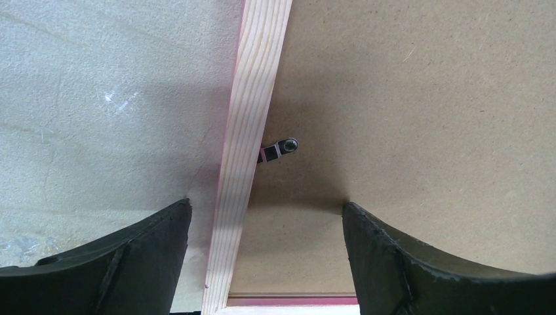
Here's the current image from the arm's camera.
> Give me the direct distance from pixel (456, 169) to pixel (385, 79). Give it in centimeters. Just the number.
7.2
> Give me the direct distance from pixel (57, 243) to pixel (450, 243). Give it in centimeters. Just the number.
23.8
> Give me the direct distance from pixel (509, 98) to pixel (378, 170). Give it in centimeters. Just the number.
7.0
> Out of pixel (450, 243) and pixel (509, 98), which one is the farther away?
pixel (450, 243)
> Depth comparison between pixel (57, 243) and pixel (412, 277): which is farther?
pixel (57, 243)
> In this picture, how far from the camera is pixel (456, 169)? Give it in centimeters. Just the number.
15.4
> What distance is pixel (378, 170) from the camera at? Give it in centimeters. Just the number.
14.8
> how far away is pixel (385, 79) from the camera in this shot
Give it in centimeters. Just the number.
12.3
